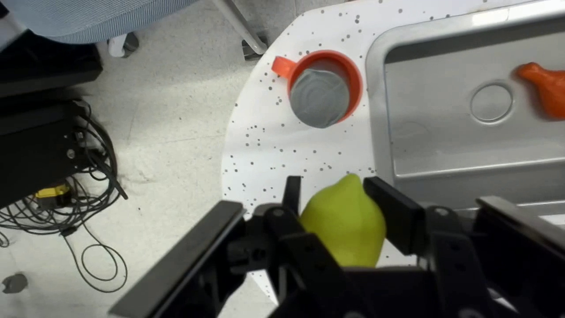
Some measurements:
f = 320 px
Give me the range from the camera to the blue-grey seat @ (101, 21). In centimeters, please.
40.5 cm
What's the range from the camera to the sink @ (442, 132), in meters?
0.340 m
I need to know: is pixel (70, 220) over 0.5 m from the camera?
yes
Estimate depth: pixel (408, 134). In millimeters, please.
344 mm
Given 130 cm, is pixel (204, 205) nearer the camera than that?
yes
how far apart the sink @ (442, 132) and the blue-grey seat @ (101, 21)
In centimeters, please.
42.4 cm
